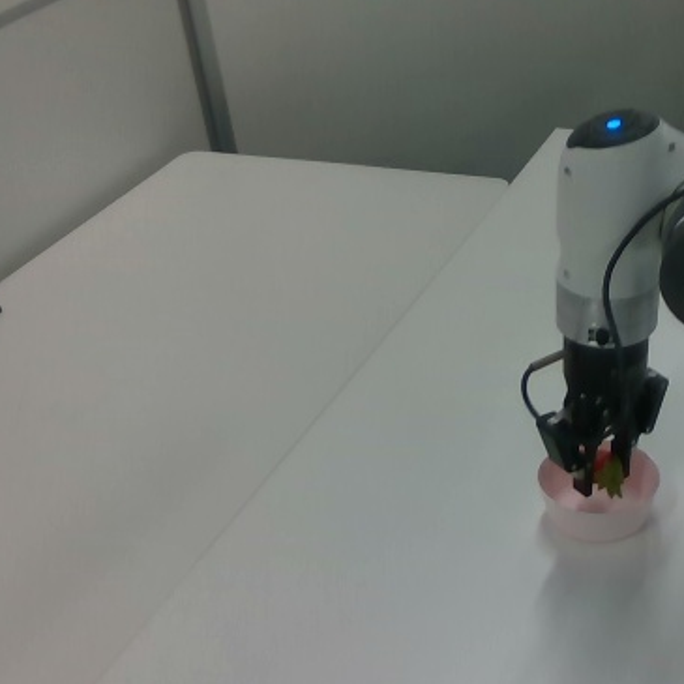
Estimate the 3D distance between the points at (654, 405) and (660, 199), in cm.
23.6
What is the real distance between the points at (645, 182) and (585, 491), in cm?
31.9
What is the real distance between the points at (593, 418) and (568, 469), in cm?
5.2
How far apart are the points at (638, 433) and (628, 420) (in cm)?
4.0
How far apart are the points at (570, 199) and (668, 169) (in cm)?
7.6
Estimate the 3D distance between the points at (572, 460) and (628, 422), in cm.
6.3
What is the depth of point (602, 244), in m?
0.88
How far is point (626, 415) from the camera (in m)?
1.03
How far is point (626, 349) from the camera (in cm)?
95.9
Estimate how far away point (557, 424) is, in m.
1.00
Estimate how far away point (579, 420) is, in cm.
100.4
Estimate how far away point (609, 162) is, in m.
0.84
